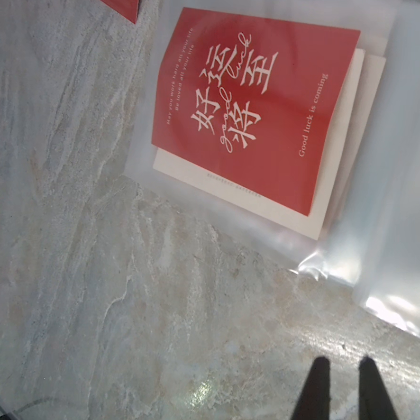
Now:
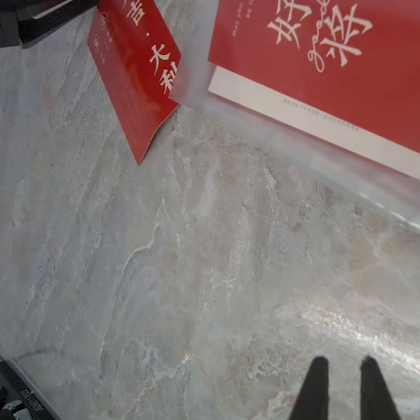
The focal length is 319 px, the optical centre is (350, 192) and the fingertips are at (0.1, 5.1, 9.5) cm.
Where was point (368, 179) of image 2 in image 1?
[274, 234]
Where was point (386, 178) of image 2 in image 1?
[286, 232]
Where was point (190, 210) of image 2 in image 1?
[154, 263]
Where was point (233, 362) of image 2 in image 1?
[195, 395]
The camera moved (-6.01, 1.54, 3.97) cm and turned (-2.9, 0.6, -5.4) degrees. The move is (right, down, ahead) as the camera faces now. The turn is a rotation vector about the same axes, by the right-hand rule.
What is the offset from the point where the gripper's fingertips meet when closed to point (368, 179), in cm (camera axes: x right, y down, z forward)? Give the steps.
Match in image 1: (274, 234)
Lens distortion: small
Corrected for the turn = (274, 234) rotated by (2.9, -0.6, 5.4) degrees = (268, 210)
Disparity in x = 268 - 368 = -100 px
Pixels from centre = 268 - 350 = -82 px
Depth = (focal length × move right - pixels from centre × move ahead) / disparity = (319 × (-6.01) - (-82) × 3.97) / (-100) = (-1917.19 - (-325.54)) / (-100) = -1591.65 / (-100) = 15.9 cm
Right of the camera = (x - centre x) × depth / focal length = (368 - 350) × 15.9 / 319 = 0.9 cm
Down from the camera = (y - centre y) × depth / focal length = (179 - 192) × 15.9 / 319 = -0.6 cm
Offset = (right, down, depth) - fingertips = (0.9, -0.6, 15.9) - (0.1, 5.1, 9.5) = (0.8, -5.7, 6.4) cm
Would closing now pinch that exact spot? no
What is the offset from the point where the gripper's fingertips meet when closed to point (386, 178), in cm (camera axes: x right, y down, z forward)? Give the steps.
Match in image 1: (286, 232)
Lens distortion: small
Corrected for the turn = (286, 232) rotated by (2.9, -0.6, 5.4) degrees = (280, 209)
Disparity in x = 280 - 386 = -106 px
Pixels from centre = 280 - 350 = -70 px
Depth = (focal length × move right - pixels from centre × move ahead) / disparity = (319 × (-6.01) - (-70) × 3.97) / (-106) = (-1917.19 - (-277.9)) / (-106) = -1639.29 / (-106) = 15.5 cm
Right of the camera = (x - centre x) × depth / focal length = (386 - 350) × 15.5 / 319 = 1.7 cm
Down from the camera = (y - centre y) × depth / focal length = (178 - 192) × 15.5 / 319 = -0.7 cm
Offset = (right, down, depth) - fingertips = (1.7, -0.7, 15.5) - (0.1, 5.1, 9.5) = (1.6, -5.8, 6.0) cm
Would closing now pinch that exact spot? no
